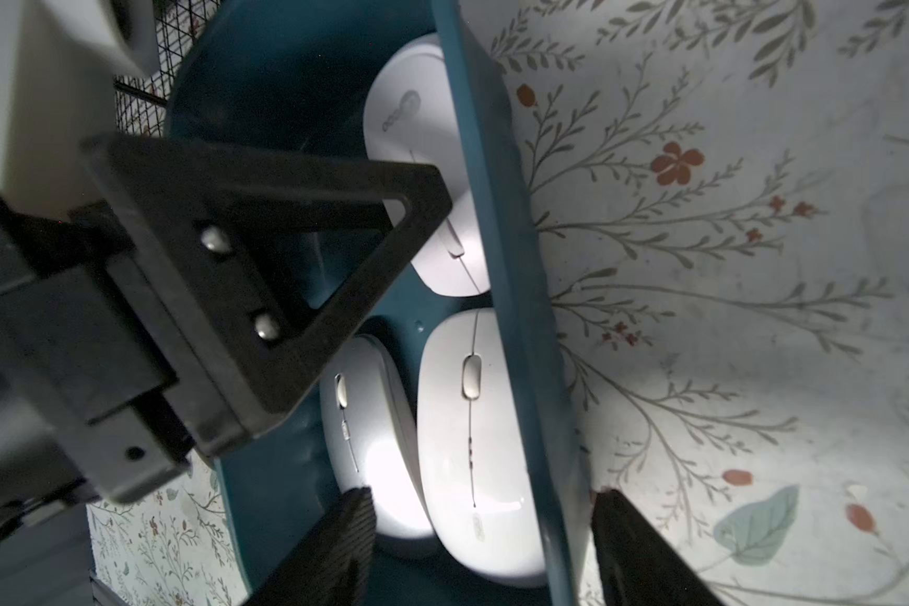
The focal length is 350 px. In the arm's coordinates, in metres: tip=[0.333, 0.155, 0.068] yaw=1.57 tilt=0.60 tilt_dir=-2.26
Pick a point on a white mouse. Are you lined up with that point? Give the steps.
White mouse: at (475, 477)
Where the gripper would land, going straight down: (557, 420)
Gap right in the image ≈ -0.023 m
Gap up in the image ≈ -0.015 m
Image right, in the arm's axes = (cos(yaw), sin(yaw)) = (cos(1.57), sin(1.57)) = (0.001, 1.000)
Image up, in the arm's axes = (-sin(yaw), cos(yaw)) = (-1.000, 0.001)
Move = gap right · image right + gap up · image up = -0.023 · (0.001, 1.000) + (-0.015) · (-1.000, 0.001) = (0.015, -0.023) m
Goal = tip + move = (0.333, 0.155) + (0.015, -0.023) = (0.348, 0.132) m
Distance to move = √(0.015² + (-0.023)²) = 0.027 m
Lined up (within 0.02 m)? 0.027 ≥ 0.02, so no
